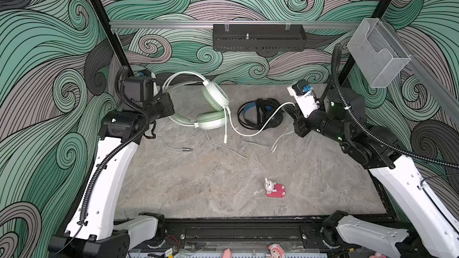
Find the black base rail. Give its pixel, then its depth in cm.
(315, 228), 75.9 cm
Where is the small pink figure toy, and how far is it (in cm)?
(226, 256), 70.5 cm
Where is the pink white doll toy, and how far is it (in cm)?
(275, 256), 68.5 cm
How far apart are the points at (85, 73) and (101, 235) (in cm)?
69.3
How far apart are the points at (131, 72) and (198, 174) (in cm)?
69.8
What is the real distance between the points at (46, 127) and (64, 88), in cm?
14.9
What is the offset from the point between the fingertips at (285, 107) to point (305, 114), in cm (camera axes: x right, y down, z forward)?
2.1, 1.7, -10.3
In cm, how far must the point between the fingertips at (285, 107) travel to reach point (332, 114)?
19.2
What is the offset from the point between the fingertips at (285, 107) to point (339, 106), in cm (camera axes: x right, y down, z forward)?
5.5, -0.4, -20.5
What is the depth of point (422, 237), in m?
0.40
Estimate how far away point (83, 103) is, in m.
0.84
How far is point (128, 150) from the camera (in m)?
0.43
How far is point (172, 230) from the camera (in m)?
0.76
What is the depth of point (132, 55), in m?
1.13
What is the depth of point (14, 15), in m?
0.57
